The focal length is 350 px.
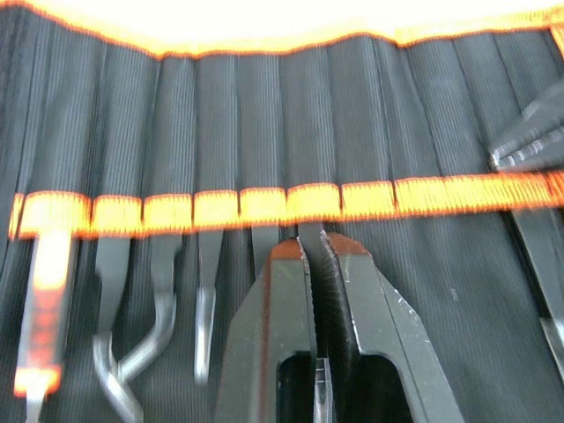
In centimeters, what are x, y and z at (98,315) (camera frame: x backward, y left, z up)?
(-9.3, 4.9, -2.9)

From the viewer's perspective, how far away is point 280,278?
0.07 meters

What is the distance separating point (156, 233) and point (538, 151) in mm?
113

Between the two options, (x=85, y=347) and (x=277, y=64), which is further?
(x=277, y=64)

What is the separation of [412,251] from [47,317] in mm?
99

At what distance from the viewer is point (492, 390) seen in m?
0.09

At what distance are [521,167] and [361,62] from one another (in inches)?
2.38

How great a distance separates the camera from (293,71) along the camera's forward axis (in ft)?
0.40

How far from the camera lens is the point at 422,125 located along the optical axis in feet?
0.36

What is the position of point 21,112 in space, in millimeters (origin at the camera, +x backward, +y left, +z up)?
(-105, 80, 30)

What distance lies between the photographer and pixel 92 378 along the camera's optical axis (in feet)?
0.30

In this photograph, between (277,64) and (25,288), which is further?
(277,64)

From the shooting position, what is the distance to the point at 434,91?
0.12 m

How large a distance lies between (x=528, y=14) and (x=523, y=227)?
0.08 metres

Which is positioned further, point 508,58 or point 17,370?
point 508,58

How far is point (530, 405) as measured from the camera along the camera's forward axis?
8.5 cm

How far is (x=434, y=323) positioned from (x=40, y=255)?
0.11m

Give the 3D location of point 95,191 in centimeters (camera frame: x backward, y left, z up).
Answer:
(-10.2, 5.5, 0.5)

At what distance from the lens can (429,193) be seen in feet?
0.33

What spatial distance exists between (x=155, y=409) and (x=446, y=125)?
119mm

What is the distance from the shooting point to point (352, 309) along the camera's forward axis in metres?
0.06
